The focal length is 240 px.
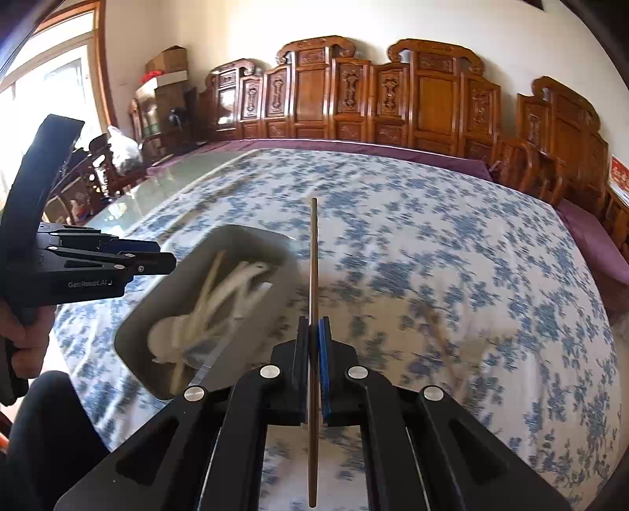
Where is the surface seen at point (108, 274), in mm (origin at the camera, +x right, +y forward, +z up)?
(-117, 102, -5)

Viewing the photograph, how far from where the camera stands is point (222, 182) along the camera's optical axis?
56.1 cm

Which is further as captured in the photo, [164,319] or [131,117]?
[131,117]

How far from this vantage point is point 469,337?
0.676 ft

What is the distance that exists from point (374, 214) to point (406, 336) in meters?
0.23

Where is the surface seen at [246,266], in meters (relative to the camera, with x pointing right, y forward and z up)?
(-0.082, 0.293, -0.001)

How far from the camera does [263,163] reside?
0.63 m

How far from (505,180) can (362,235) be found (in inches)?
31.78

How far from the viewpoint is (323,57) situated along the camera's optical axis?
101.2 centimetres

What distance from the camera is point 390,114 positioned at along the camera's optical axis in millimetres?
1039

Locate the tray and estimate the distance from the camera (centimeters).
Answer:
[258, 311], 20.3 centimeters

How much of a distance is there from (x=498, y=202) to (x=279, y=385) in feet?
1.89

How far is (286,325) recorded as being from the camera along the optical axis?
0.795 ft

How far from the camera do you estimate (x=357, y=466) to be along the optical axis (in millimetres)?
135

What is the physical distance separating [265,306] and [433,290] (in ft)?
0.62

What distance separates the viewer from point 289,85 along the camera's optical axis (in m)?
1.19

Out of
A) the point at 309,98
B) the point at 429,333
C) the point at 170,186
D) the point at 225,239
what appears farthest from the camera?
the point at 309,98

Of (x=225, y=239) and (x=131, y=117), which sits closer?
(x=225, y=239)

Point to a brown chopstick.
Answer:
[313,252]
